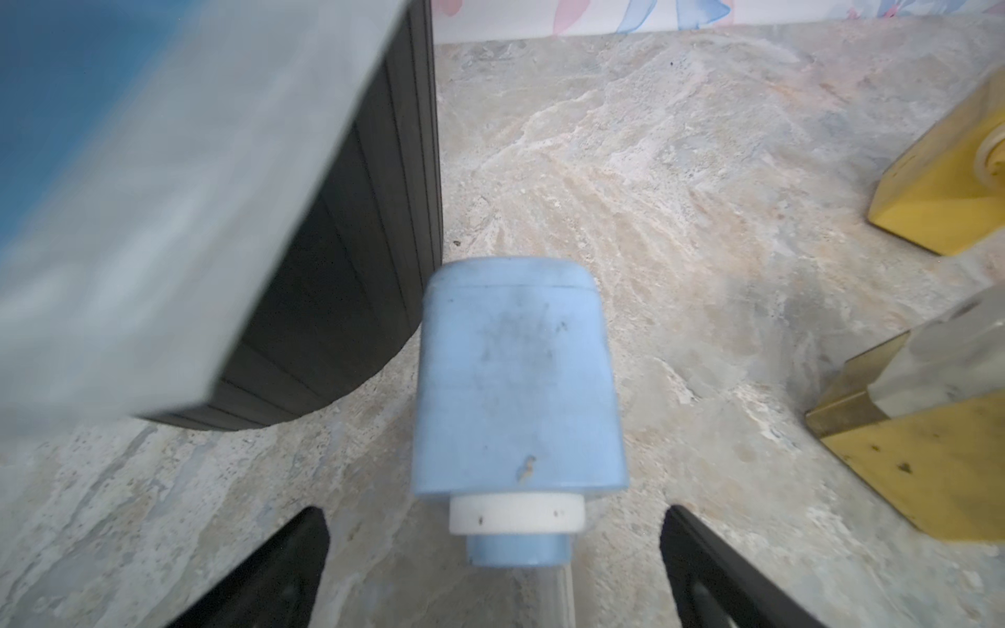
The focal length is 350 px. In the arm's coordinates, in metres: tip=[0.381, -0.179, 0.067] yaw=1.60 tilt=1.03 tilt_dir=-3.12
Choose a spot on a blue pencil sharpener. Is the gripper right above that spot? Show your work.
Blue pencil sharpener: at (515, 381)
Spot straight below the gripper: (495, 518)
Error right in the image: about 0.005 m
Error up in the image: about 0.027 m
Image right, in the arm's axes = (cos(yaw), sin(yaw)) = (cos(1.60), sin(1.60)) = (-0.029, 1.000)
Image up, in the arm's axes = (-sin(yaw), cos(yaw)) = (-1.000, -0.029)
Move = error right * image right + error up * image up = 0.005 * (-0.029, 1.000) + 0.027 * (-1.000, -0.029) = (-0.027, 0.004) m
New position = tip + move = (0.381, -0.179) + (-0.027, 0.004) = (0.354, -0.175) m
Distance to move = sqrt((-0.027)^2 + 0.004^2) = 0.027 m
Lined up (within 0.02 m)? 0.027 >= 0.02, so no
